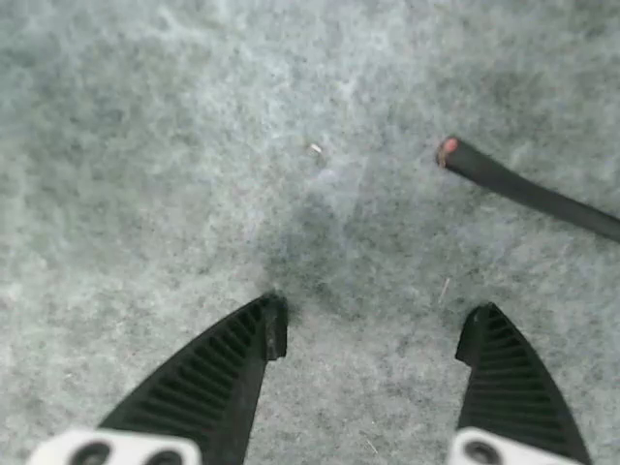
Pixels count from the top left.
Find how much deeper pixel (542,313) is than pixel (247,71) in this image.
about 0.9 inches
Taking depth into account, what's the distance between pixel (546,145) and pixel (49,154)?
about 4.7 inches
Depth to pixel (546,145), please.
about 4.2 inches
